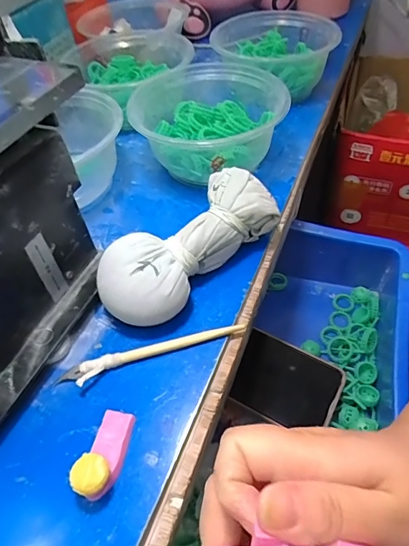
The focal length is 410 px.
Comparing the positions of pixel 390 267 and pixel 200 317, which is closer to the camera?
pixel 200 317

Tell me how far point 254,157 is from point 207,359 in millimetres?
189

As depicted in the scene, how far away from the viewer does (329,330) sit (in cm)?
41.8

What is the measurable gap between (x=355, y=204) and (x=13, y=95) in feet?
1.844

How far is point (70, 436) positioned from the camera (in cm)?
23.4

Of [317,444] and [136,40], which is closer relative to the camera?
[317,444]

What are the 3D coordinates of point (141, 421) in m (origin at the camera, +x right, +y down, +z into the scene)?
(-0.035, 0.084, 0.234)

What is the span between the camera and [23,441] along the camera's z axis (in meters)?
0.235

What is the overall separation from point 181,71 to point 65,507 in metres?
0.358

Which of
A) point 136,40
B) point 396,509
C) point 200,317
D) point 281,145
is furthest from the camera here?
point 136,40

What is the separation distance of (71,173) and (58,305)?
0.281 feet

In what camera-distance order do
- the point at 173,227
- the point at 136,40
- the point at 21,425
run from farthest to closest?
the point at 136,40 → the point at 173,227 → the point at 21,425

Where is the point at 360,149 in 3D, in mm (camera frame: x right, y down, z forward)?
(221, -174, 571)

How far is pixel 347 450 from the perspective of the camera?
0.159m

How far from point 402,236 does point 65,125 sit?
0.528m

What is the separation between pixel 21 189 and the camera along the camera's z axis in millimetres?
223

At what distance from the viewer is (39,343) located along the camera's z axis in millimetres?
260

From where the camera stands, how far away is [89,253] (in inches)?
11.76

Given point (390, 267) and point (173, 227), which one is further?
point (390, 267)

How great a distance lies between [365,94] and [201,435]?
0.672 metres

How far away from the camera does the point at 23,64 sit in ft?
0.643

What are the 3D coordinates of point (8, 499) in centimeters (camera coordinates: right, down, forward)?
(-10.0, 11.6, 21.5)

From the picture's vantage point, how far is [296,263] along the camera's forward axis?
1.474 feet
